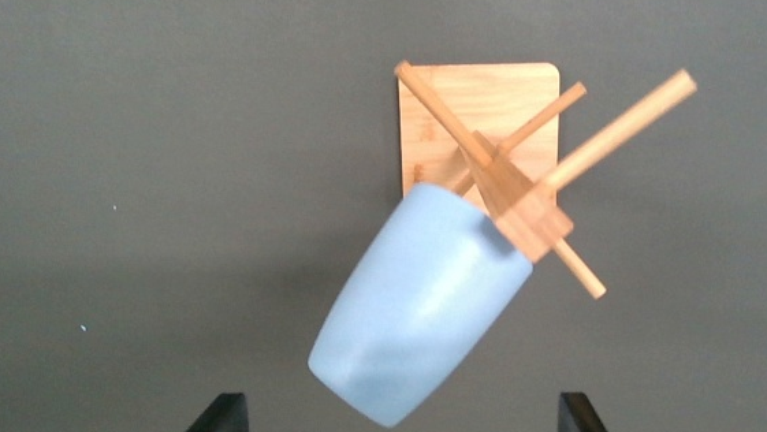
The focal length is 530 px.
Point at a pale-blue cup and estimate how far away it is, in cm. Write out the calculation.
Pixel: (440, 271)
Opposite edges: (342, 396), (483, 215)
Size in the image = sqrt((483 - 342)**2 + (396 - 215)**2) = 229 px
Physical size ~ 10.5 cm
Distance = focal length * physical size / size in the image = 530 * 10.5 / 229 = 24.3 cm
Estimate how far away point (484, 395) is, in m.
0.63
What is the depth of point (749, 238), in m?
0.58
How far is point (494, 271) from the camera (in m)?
0.25
